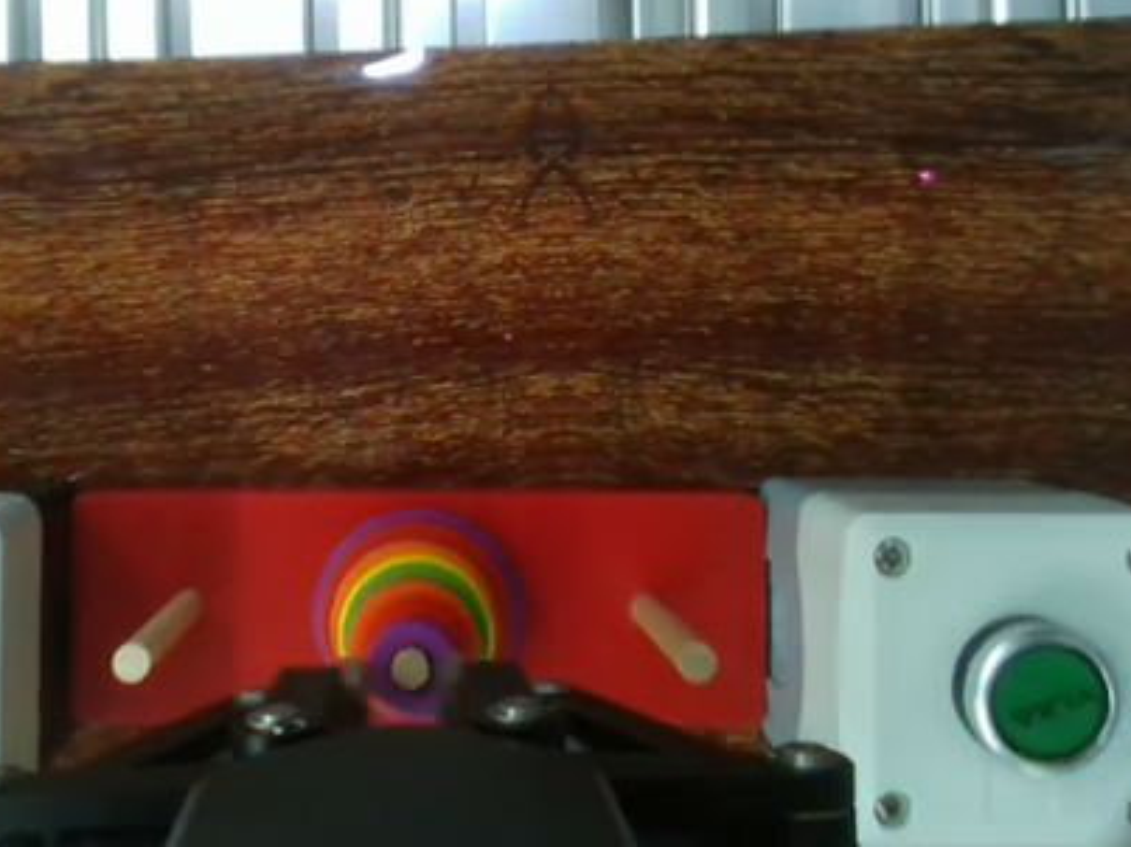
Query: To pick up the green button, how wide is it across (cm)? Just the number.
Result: 2.4
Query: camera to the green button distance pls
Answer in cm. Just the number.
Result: 25.2
